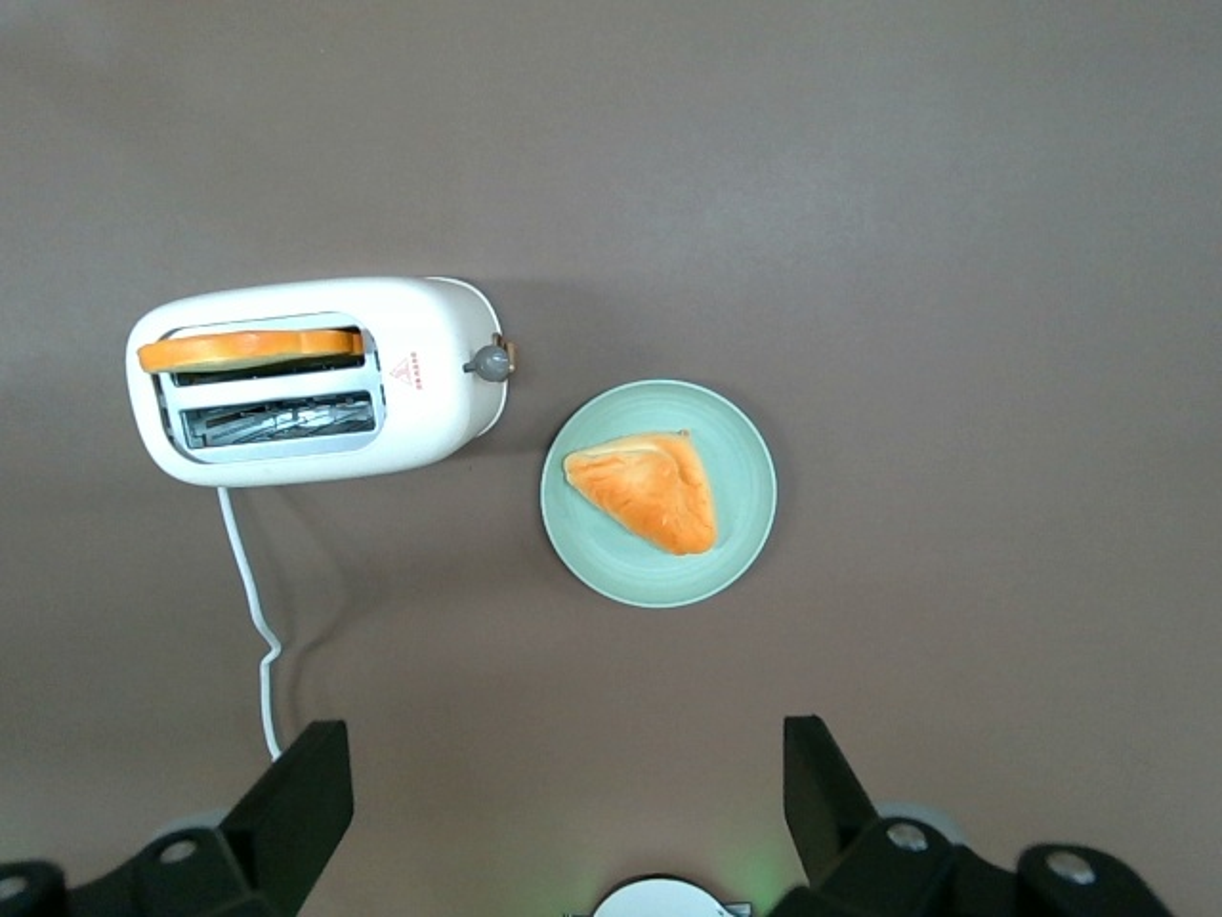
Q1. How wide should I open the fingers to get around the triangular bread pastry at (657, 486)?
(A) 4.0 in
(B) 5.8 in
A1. (A) 4.0 in

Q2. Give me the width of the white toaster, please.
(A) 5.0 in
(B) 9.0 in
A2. (A) 5.0 in

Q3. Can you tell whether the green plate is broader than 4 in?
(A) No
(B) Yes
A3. (B) Yes

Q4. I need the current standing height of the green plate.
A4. 0.8 in.

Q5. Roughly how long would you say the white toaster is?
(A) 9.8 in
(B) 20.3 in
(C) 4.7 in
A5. (A) 9.8 in

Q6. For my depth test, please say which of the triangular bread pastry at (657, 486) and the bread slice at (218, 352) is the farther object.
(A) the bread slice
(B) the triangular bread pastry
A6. (B) the triangular bread pastry

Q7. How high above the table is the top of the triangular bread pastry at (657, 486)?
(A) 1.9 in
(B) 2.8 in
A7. (A) 1.9 in

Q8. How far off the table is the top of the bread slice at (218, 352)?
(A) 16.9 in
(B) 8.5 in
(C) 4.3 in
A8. (B) 8.5 in

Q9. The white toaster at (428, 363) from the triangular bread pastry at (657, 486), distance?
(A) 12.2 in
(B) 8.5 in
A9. (B) 8.5 in

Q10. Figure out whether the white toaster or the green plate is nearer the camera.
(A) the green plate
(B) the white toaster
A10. (B) the white toaster

